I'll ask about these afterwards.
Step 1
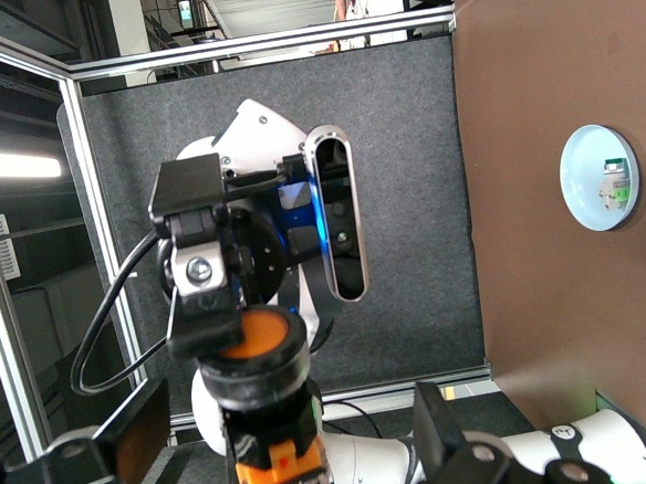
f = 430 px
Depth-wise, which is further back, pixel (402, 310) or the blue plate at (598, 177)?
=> Pixel (402, 310) is further.
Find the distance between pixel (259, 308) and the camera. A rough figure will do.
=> Looks like 18 cm.
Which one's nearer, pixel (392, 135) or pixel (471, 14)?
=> The nearer one is pixel (471, 14).
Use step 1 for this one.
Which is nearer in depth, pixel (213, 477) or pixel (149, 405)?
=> That's pixel (149, 405).
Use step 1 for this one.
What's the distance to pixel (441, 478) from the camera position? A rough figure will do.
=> That's 10 cm.
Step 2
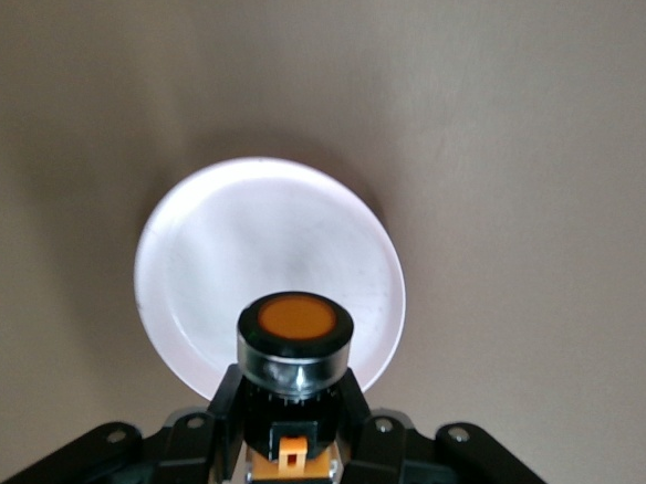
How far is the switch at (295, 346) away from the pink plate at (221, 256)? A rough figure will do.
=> I get 18 cm.
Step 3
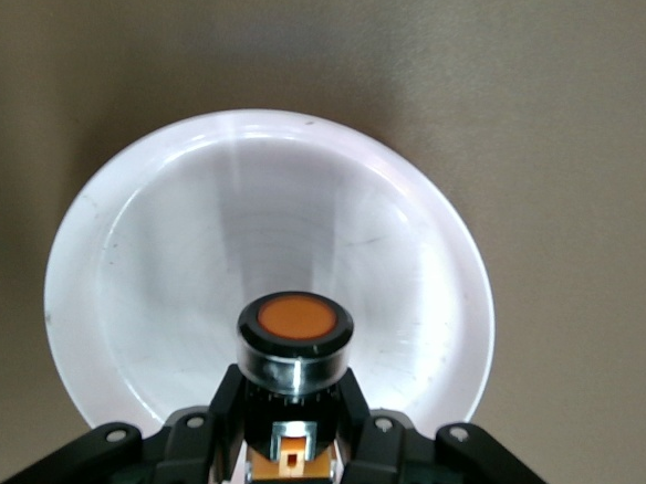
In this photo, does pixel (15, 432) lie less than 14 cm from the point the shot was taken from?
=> no
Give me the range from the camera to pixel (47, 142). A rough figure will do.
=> Somewhere near 17 cm.
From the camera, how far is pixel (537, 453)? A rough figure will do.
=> Depth: 21 cm.
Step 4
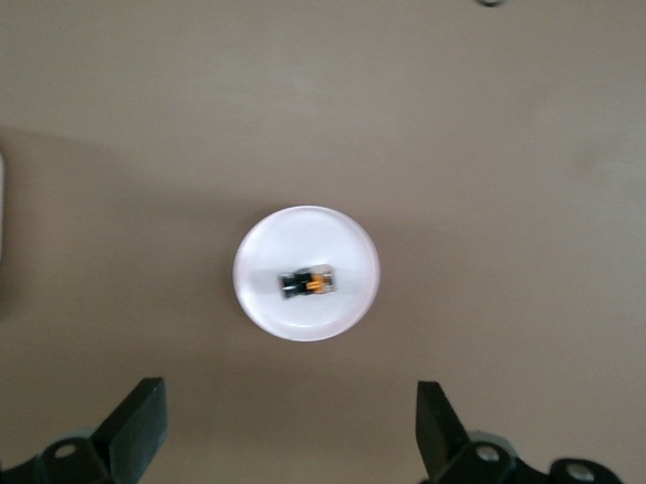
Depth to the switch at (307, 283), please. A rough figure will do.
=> That's 55 cm.
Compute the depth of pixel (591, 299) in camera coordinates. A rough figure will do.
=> I'd say 62 cm.
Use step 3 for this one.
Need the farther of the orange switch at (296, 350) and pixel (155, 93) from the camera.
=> Pixel (155, 93) sits farther back.
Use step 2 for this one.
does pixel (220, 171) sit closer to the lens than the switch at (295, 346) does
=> no
